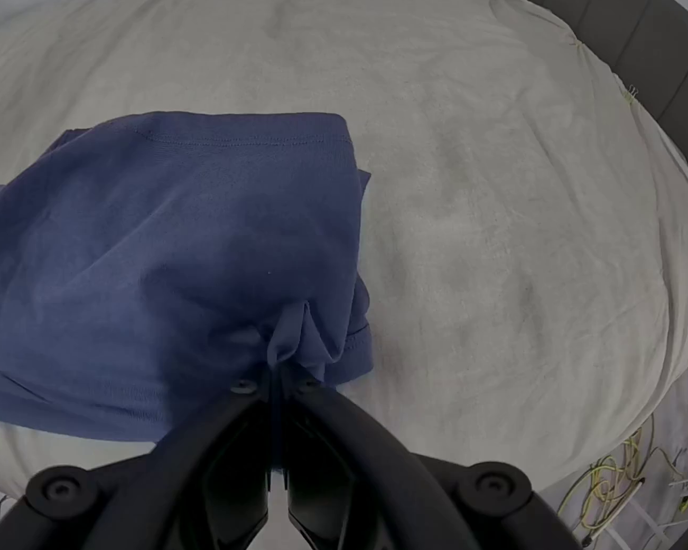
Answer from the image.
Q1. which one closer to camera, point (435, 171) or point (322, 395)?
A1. point (322, 395)

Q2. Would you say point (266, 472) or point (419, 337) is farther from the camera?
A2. point (419, 337)

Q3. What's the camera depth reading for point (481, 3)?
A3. around 0.412m

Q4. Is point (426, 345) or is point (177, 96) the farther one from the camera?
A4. point (177, 96)

